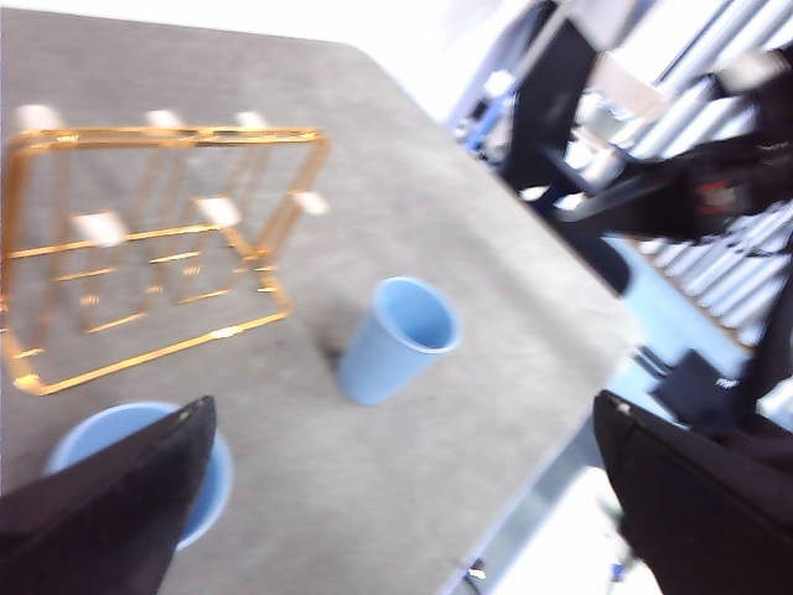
the blue cup at x=394, y=337 lateral offset from the gripper axis: Left: 0.009 meters.
the blue cup at x=394, y=337 offset from the fingertips along pointing direction: 0.281 meters.
